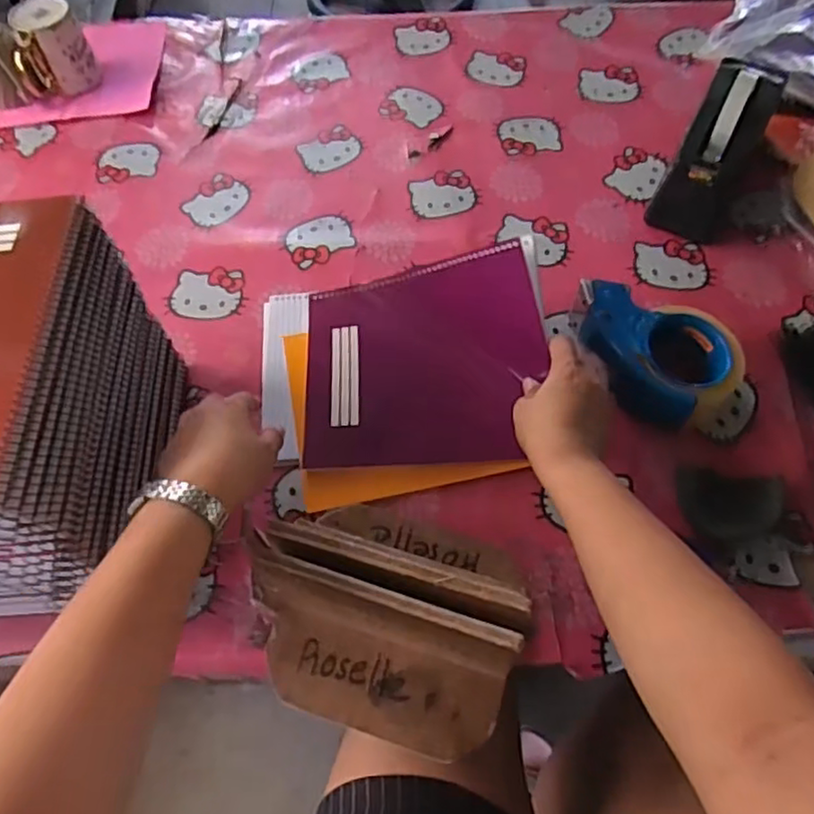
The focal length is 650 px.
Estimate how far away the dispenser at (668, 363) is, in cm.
63.2
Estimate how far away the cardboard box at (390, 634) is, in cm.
48.7
